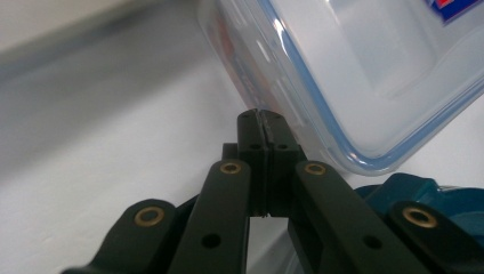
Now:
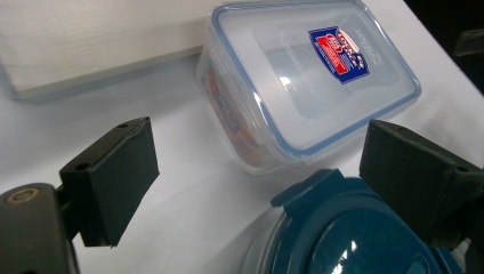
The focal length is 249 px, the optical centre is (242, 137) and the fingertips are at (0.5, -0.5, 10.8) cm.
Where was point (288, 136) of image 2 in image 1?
[354, 134]
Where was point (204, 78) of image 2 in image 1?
[211, 27]
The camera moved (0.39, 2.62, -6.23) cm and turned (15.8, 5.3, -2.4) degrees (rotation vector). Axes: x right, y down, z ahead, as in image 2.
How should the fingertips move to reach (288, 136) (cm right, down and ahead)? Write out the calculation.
Match in image 1: (354, 134)
Lens distortion: small
Corrected for the turn = (354, 134) rotated by (-15.8, -5.3, 2.4) degrees = (329, 207)
Parallax in y = 207 - 136 = 71 px
Pixels from centre = 207 - 137 = 70 px
Depth = (focal length * move down - pixels from centre * move ahead) / parallax = (249 * 2.62 - 70 * (-6.23)) / 71 = (652.38 - (-436.1)) / 71 = 1088.48 / 71 = 15.3 cm
Right of the camera = (x - centre x) * depth / focal length = (288 - 242) * 15.3 / 249 = 2.8 cm
Down from the camera = (y - centre y) * depth / focal length = (136 - 137) * 15.3 / 249 = -0.1 cm
Offset = (right, down, depth) - fingertips = (2.8, -0.1, 15.3) - (0.5, -0.5, 10.8) = (2.3, 0.4, 4.5) cm
Between the fingers? no
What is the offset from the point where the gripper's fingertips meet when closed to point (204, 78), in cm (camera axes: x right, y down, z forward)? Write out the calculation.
Match in image 1: (211, 27)
Lens distortion: small
Corrected for the turn = (211, 27) rotated by (-15.8, -5.3, 2.4) degrees = (193, 99)
Parallax in y = 99 - 78 = 21 px
Pixels from centre = 99 - 137 = -38 px
Depth = (focal length * move down - pixels from centre * move ahead) / parallax = (249 * 2.62 - (-38) * (-6.23)) / 21 = (652.38 - 236.74) / 21 = 415.64 / 21 = 19.8 cm
Right of the camera = (x - centre x) * depth / focal length = (204 - 242) * 19.8 / 249 = -3.0 cm
Down from the camera = (y - centre y) * depth / focal length = (78 - 137) * 19.8 / 249 = -4.7 cm
Offset = (right, down, depth) - fingertips = (-3.0, -4.7, 19.8) - (0.5, -0.5, 10.8) = (-3.5, -4.2, 9.0) cm
Between the fingers? no
